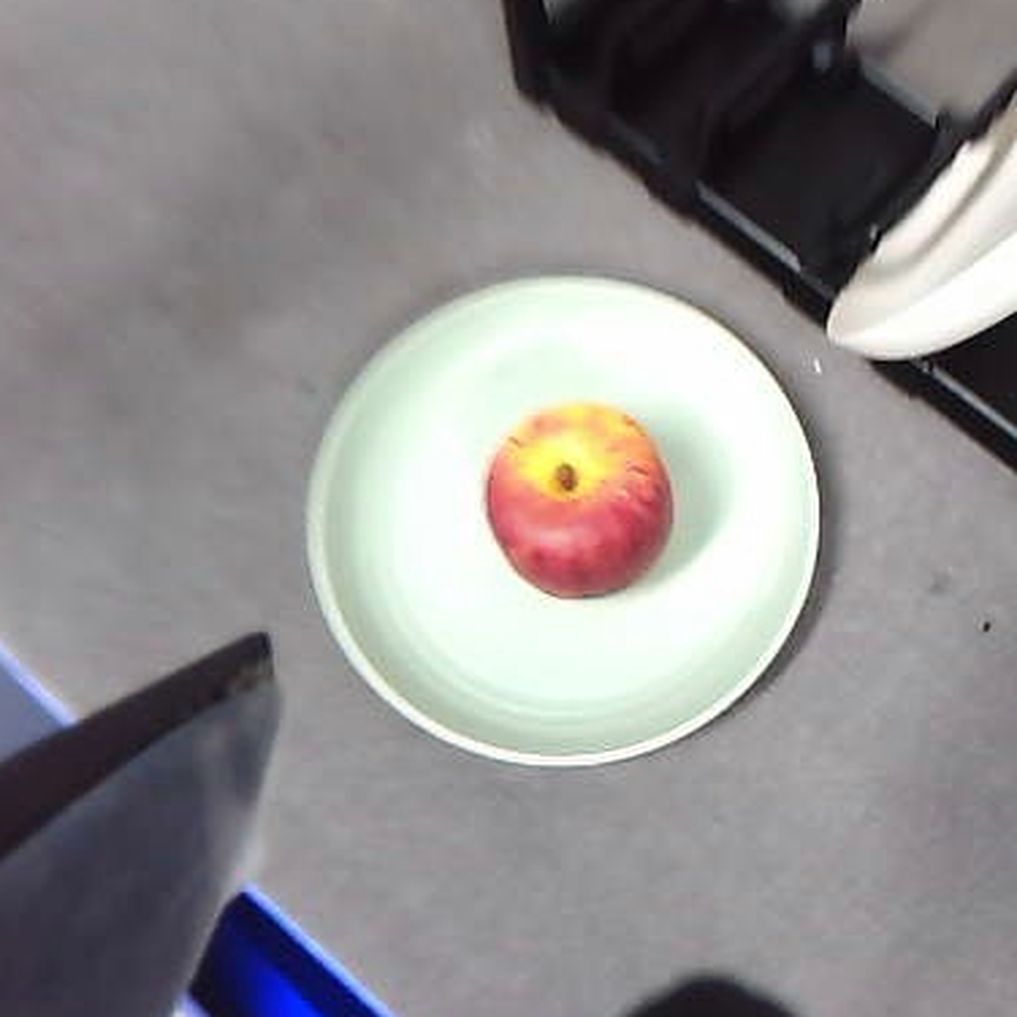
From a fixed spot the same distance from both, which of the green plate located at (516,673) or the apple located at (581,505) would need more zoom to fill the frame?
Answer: the apple
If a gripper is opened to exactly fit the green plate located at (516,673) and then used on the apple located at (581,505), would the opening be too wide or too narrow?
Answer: too wide
